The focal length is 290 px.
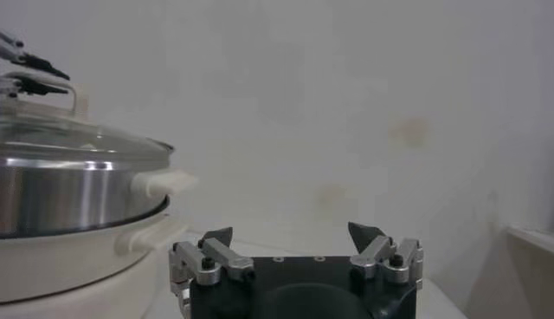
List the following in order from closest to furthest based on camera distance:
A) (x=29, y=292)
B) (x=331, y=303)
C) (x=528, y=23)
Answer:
1. (x=331, y=303)
2. (x=29, y=292)
3. (x=528, y=23)

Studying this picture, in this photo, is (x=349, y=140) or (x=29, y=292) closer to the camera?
(x=29, y=292)

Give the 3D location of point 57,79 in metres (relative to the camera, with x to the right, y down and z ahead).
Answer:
(-0.281, -0.108, 0.358)

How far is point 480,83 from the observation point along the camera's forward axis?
60.7cm

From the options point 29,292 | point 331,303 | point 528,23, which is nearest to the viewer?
point 331,303

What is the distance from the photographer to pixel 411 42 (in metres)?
0.612

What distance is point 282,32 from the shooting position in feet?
2.072

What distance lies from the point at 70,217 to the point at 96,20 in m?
0.627

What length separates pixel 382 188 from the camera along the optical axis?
641 mm

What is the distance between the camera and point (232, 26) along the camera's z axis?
64.0 centimetres

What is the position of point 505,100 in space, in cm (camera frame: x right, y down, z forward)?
(48.7, -13.7, 60.6)

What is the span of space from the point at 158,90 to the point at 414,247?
0.657 m

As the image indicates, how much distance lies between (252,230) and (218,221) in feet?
0.271

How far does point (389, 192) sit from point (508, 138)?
0.277 metres

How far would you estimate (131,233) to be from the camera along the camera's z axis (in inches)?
11.26

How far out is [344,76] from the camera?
62.8 cm

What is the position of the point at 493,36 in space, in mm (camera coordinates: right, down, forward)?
(455, -270, 598)

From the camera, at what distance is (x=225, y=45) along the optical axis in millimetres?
647

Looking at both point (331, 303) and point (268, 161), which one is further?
point (268, 161)

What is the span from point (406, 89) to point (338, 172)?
233 millimetres

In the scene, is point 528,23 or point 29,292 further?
point 528,23

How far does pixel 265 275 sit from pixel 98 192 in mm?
191

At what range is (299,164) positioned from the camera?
0.651m
